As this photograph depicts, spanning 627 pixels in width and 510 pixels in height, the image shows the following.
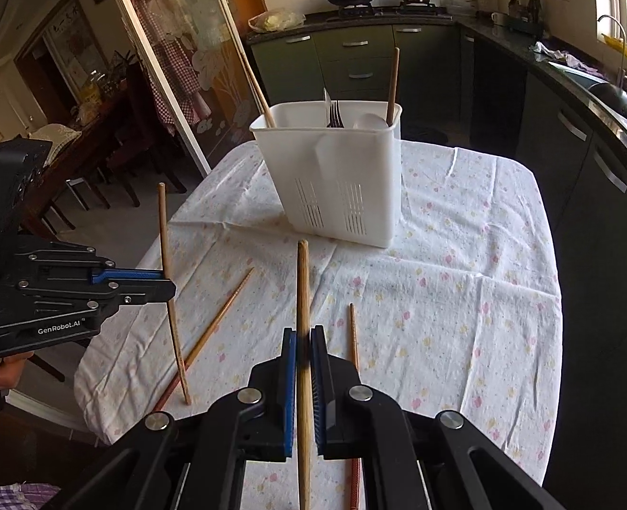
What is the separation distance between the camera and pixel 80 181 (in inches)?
75.35

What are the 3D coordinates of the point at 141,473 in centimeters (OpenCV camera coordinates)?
(-3.6, 4.6, 4.2)

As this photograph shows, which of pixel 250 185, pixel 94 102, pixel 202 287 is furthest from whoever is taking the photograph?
pixel 94 102

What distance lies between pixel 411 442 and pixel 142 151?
2.031 meters

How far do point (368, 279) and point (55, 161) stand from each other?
1918 millimetres

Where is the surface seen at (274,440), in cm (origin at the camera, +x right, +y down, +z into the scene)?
(-0.9, 4.7, 6.3)

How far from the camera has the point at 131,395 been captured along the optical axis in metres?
0.280

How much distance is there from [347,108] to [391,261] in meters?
0.175

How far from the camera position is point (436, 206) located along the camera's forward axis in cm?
37.1

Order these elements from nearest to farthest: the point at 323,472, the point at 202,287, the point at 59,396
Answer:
the point at 323,472 < the point at 202,287 < the point at 59,396

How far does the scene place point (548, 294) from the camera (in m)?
0.254

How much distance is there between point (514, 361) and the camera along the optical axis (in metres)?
0.227

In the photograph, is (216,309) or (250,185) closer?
(216,309)

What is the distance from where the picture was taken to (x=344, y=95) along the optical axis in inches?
67.93

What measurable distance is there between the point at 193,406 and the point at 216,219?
285mm

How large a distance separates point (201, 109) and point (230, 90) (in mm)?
298

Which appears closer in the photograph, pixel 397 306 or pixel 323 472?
pixel 323 472

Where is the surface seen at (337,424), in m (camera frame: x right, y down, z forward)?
(0.007, 0.044, 0.068)

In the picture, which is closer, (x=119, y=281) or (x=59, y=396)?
(x=119, y=281)

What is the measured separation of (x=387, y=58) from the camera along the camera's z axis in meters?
1.452

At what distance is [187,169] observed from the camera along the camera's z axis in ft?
6.873

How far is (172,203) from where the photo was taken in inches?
72.22

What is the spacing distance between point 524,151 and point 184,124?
132.5 cm
